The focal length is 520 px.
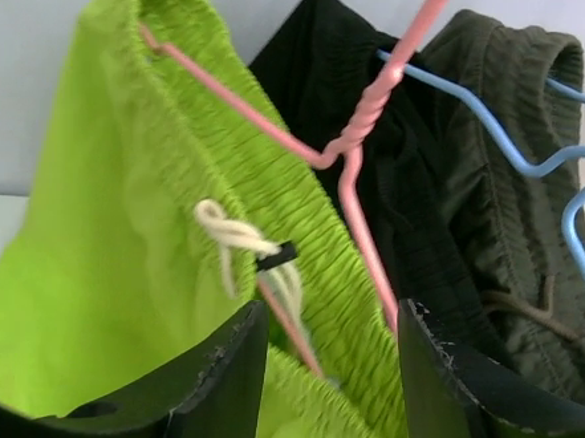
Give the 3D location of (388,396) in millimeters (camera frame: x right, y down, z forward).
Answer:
(41, 76, 217)

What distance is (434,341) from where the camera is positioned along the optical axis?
0.348 ft

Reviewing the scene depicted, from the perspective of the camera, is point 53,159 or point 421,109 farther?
point 53,159

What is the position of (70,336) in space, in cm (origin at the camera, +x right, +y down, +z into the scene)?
(-22.0, 11.7, 52.9)

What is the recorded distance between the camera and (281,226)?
0.285m

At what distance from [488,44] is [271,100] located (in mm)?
135

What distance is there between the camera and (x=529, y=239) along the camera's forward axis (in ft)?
0.991

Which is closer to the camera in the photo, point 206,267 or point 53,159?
point 206,267

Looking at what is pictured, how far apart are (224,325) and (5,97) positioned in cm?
53.7

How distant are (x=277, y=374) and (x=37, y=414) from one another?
42.2 cm

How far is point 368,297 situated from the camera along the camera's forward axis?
0.252m

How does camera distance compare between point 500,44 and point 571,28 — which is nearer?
point 500,44

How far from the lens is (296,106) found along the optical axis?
319mm

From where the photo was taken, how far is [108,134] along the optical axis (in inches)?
13.36

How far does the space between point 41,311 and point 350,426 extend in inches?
17.06

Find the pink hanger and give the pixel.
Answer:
(353,153)

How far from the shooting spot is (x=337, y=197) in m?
0.295

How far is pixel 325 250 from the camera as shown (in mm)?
276
